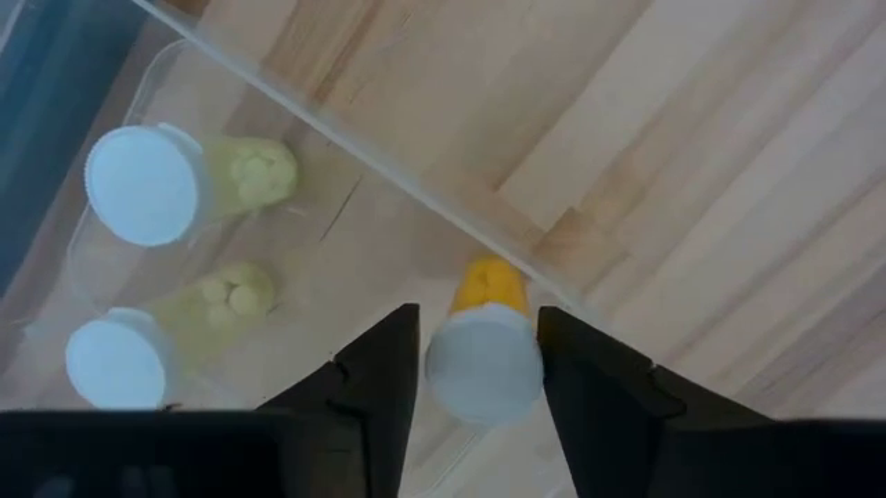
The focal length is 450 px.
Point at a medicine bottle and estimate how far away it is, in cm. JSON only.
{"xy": [483, 352], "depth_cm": 9.1}
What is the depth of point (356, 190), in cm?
14.9
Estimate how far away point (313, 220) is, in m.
0.153
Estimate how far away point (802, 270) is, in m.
0.145
